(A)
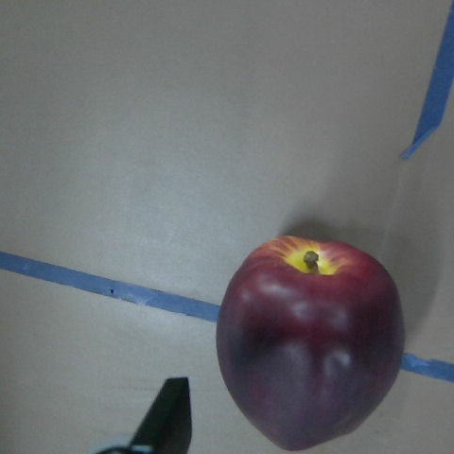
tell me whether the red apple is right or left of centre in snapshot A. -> Right
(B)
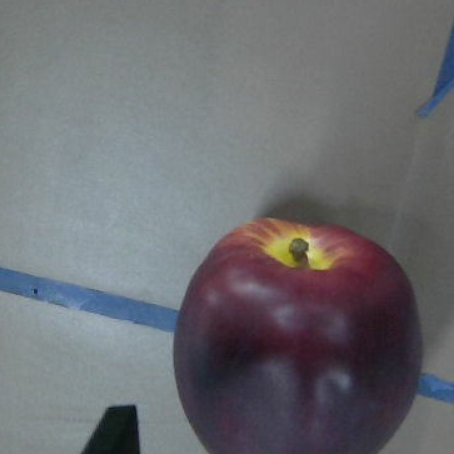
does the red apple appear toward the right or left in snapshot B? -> Right
